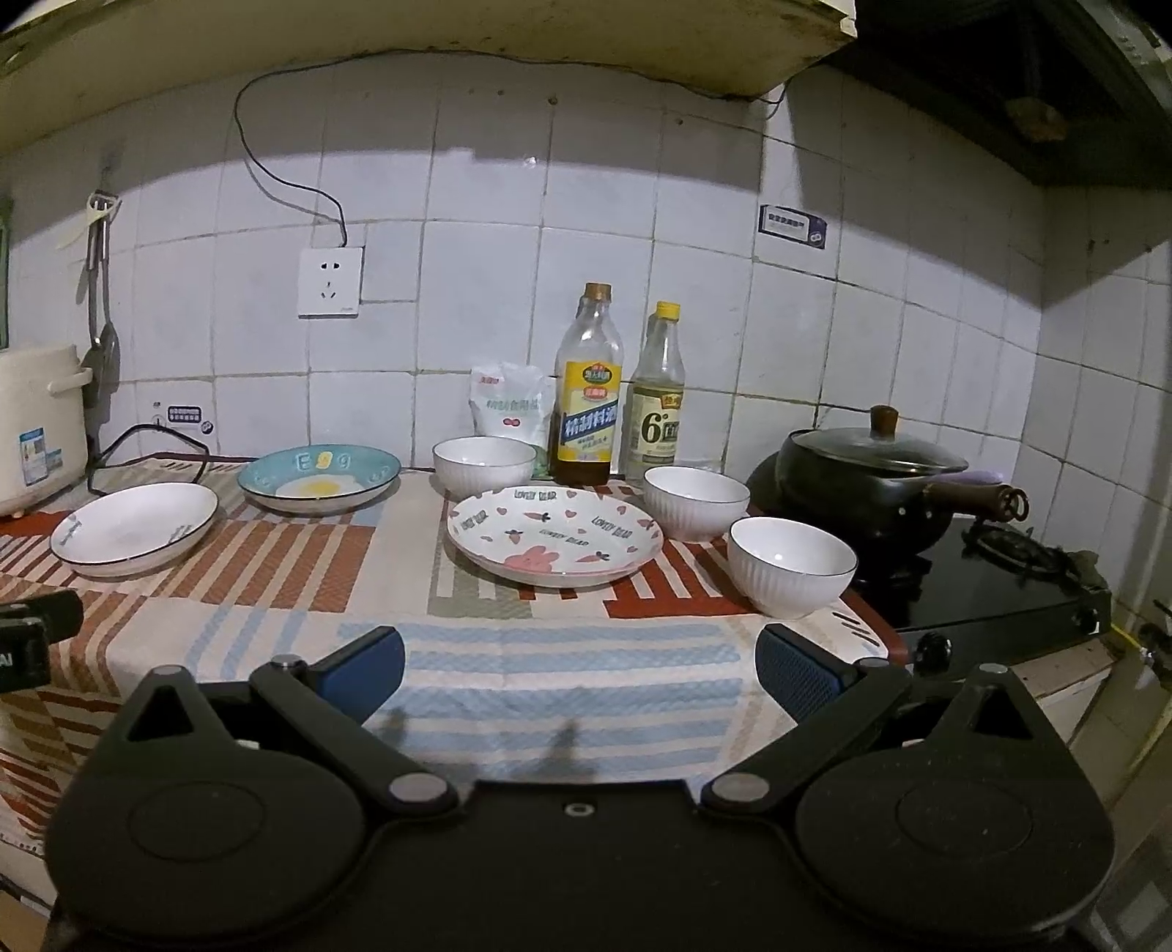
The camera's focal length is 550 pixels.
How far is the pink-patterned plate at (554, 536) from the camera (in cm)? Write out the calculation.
Real size ≈ 19.8 cm
Edge pixels: (446, 522), (660, 551)
Size in pixels = sqrt((660 - 446)^2 + (551 - 522)^2) = 216 px
Distance from the camera = focal length * real size / size in pixels = 550 * 19.8 / 216 = 50.4 cm
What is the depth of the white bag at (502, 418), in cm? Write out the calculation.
Real size ≈ 10.0 cm
Edge pixels: (473, 417), (548, 421)
Size in pixels = sqrt((548 - 473)^2 + (421 - 417)^2) = 75 px
Distance from the camera = focal length * real size / size in pixels = 550 * 10.0 / 75 = 73.3 cm
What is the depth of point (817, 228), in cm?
69.4
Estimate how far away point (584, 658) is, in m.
0.373
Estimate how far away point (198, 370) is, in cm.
62.6
